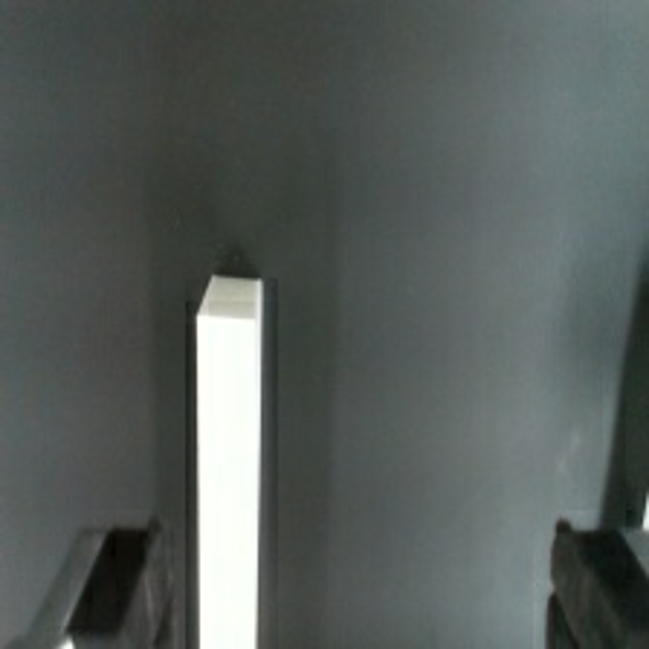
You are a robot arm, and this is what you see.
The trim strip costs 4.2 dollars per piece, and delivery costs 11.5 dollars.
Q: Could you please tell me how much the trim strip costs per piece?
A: The trim strip costs 4.2 dollars per piece.
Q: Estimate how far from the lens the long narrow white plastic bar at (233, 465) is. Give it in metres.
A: 0.172
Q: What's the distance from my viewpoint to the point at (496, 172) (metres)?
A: 0.190
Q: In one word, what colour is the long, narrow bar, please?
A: White
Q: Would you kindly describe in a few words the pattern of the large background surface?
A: Plain, with no bold pattern
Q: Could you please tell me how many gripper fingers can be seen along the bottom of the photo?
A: There are two gripper fingers in view.
